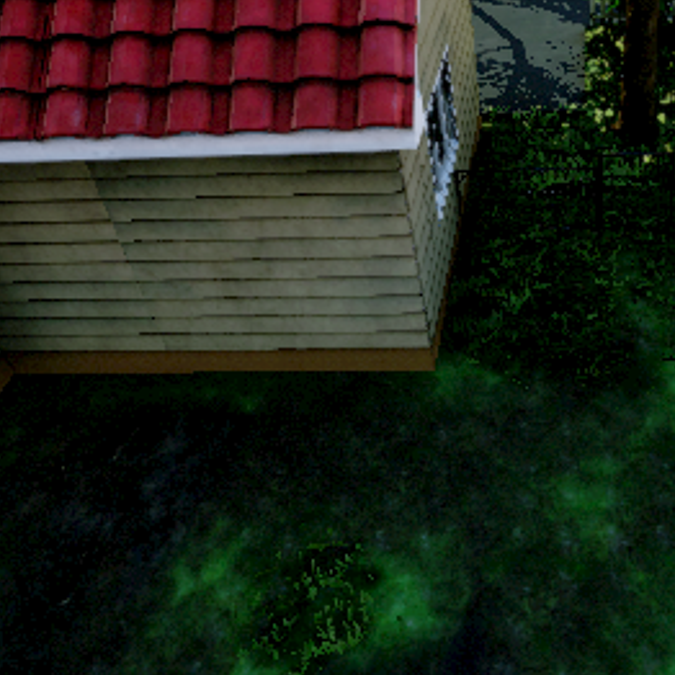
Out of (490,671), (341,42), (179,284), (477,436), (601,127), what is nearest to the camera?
(490,671)

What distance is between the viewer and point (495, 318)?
31.3ft

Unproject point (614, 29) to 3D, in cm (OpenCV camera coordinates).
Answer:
(564, -632, 1572)

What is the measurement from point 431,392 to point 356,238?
1.95m

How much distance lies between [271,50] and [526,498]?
15.2ft

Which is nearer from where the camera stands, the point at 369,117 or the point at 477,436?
the point at 369,117

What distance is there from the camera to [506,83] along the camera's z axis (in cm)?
1450

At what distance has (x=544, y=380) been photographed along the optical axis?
8.72 m

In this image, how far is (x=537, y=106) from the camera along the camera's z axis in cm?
1340

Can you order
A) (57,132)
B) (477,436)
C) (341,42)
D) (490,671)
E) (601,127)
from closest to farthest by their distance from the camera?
(490,671), (341,42), (57,132), (477,436), (601,127)

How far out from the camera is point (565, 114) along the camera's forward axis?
12878 millimetres

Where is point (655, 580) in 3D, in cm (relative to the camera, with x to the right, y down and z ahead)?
(267, 204, 668)

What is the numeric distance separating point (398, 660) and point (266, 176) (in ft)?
14.5

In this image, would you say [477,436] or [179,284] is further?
[179,284]

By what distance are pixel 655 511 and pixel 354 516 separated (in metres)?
2.81

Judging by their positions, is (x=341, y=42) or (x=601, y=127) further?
(x=601, y=127)

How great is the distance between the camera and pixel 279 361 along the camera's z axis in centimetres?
972

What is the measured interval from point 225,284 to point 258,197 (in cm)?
124

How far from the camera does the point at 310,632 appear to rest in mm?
7281

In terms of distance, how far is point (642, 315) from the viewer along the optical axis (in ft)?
30.1

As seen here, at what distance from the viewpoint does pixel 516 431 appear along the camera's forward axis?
830cm

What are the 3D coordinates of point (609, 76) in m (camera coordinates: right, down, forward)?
(4.88, -4.74, 13.94)

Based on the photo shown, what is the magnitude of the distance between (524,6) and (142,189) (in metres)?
12.5
